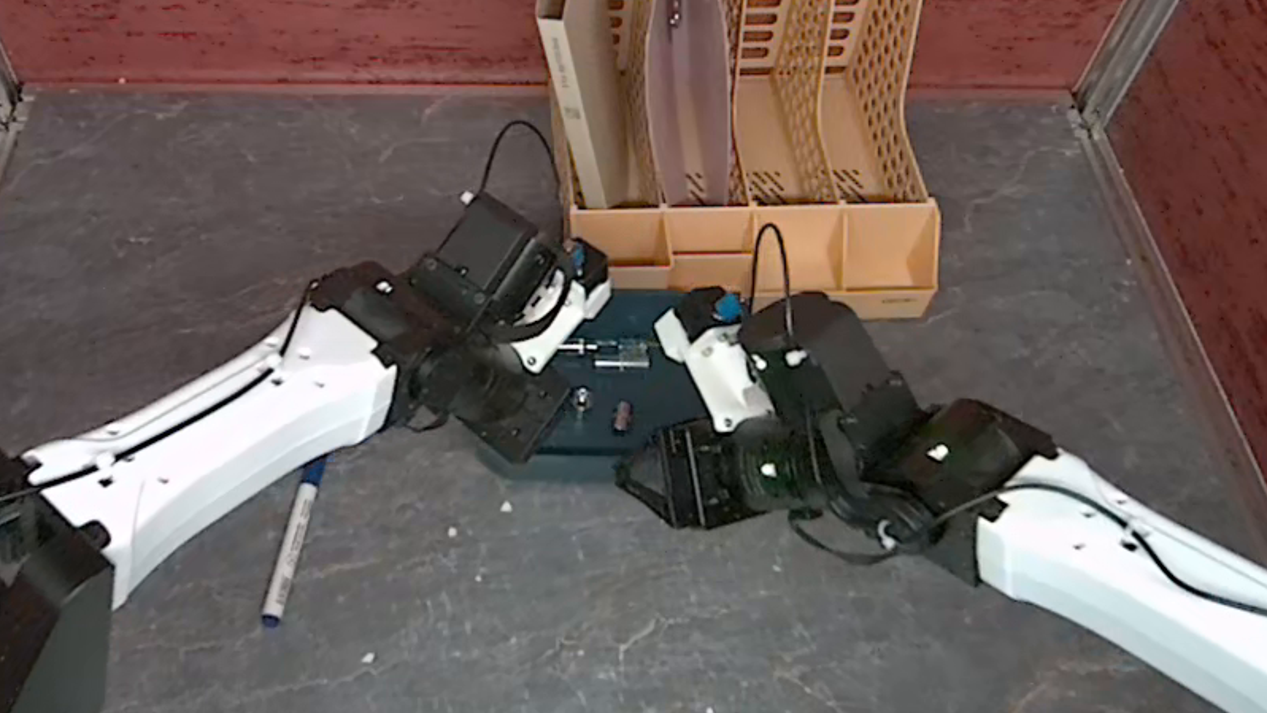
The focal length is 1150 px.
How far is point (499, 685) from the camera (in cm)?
84.7
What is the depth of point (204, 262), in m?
1.110
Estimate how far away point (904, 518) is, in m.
0.573
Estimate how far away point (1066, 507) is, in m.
0.540
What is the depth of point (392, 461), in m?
0.961
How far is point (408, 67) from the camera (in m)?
1.252
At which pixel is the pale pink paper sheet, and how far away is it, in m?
(686, 35), 1.171 m
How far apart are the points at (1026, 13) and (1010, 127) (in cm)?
11.9
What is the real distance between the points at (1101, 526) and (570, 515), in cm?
47.3
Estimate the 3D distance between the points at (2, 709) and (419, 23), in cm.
84.9
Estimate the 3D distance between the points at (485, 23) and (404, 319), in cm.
62.6
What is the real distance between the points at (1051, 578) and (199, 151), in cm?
88.7
